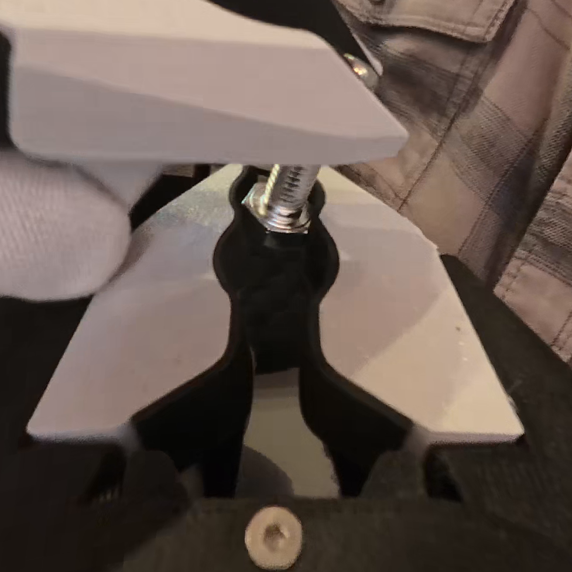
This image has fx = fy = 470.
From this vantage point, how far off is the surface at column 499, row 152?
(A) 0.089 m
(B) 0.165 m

B

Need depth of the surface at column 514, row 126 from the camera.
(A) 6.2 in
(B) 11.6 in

A

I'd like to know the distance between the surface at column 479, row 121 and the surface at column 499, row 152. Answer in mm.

13 mm.

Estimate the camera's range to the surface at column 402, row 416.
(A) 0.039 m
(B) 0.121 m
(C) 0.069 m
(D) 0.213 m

C

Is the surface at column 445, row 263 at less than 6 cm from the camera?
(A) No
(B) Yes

A

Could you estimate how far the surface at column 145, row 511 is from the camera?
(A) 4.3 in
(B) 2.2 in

B

